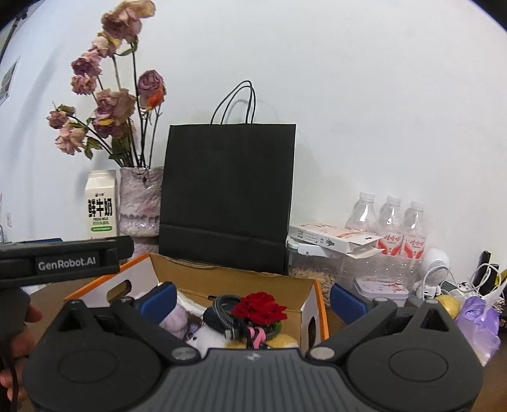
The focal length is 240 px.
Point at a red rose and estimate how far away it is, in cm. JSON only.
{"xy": [259, 308], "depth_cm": 24.5}
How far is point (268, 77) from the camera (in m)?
0.455
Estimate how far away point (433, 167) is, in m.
0.412
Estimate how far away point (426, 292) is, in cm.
41.3
